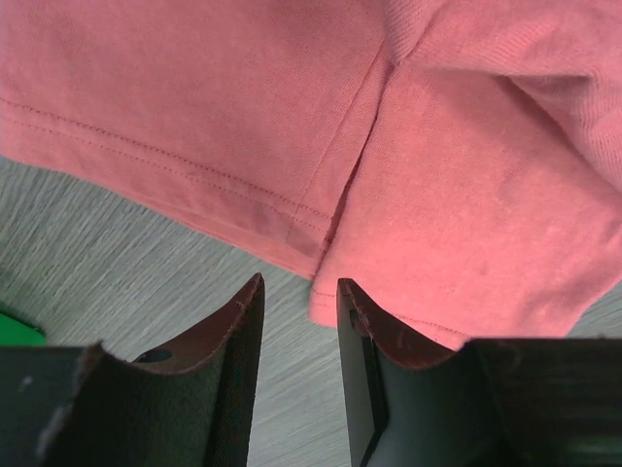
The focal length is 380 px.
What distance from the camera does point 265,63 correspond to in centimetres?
13.1

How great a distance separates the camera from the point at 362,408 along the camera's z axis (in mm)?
83

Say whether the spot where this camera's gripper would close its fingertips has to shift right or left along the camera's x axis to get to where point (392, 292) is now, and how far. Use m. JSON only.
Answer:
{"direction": "right", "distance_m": 0.042}

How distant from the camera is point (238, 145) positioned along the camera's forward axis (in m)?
0.149

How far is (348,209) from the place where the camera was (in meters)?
0.162

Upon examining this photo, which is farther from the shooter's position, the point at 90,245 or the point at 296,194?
the point at 90,245

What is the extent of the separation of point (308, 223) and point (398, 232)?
0.130 feet

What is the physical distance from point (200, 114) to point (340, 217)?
6.9cm

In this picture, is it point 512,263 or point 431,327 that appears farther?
point 431,327

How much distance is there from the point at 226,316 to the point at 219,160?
74 mm

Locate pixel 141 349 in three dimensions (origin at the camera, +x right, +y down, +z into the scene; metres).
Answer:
(-0.102, 0.068, 0.227)

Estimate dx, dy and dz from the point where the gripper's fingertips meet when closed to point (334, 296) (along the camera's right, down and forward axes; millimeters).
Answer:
(15, 12, 41)

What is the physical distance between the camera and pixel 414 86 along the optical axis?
132 mm

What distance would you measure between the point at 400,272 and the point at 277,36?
0.113 meters

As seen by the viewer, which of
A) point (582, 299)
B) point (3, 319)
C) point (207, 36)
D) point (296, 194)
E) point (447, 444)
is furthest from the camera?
point (3, 319)

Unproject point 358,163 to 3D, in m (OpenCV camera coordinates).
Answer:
(0.019, -0.029, 0.154)

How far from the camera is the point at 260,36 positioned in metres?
0.126

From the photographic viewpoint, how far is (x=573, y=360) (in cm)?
3.4

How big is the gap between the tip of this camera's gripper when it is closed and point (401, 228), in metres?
0.050

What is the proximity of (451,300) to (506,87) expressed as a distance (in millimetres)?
101

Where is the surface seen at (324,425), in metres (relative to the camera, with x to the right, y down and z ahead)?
(0.008, 0.132, 0.263)

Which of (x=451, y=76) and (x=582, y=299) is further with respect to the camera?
(x=582, y=299)

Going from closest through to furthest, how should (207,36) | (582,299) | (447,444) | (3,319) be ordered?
(447,444), (207,36), (582,299), (3,319)

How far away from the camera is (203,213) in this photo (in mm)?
167

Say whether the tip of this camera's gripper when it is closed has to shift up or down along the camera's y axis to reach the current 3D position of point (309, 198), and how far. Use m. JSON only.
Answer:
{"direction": "up", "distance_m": 0.034}

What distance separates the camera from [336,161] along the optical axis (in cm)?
15.0

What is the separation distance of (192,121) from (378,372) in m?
0.117
